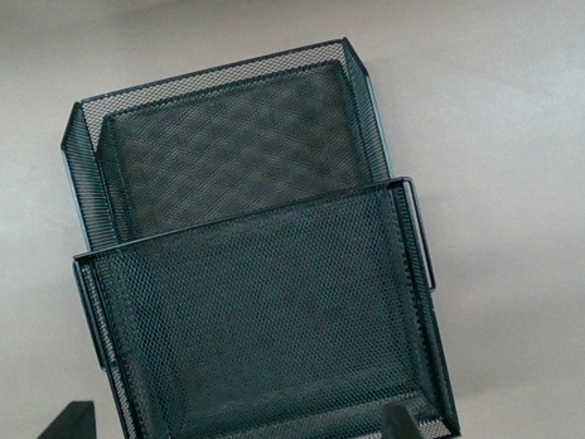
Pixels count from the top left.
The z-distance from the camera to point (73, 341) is four hundred ninety-nine millimetres.
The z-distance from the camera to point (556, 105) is five hundred sixteen millimetres.
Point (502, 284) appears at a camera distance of five hundred seventeen millimetres.
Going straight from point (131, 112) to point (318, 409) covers three hundred forty-seven millimetres.
